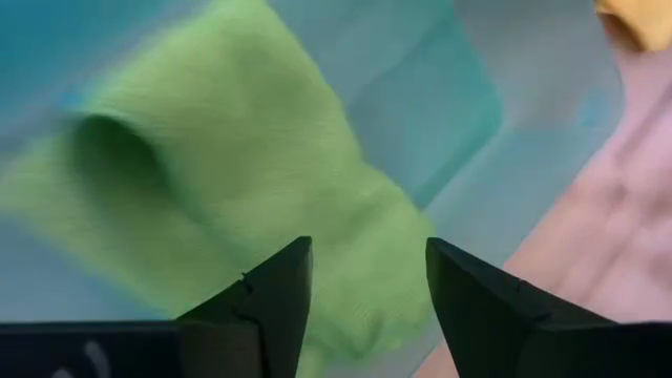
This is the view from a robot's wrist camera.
Prompt: If this photo were rotated 180 degrees, would the lime green towel at 202,167 end up right of centre?
Response: yes

Prompt: Suppose the yellow towel at 645,24 gets flicked horizontally so it leaves the picture as soon as possible. Does it go right or left?
Response: right

Prompt: Is the lime green towel at 202,167 most distant from the right or left edge of the photo?
Response: right

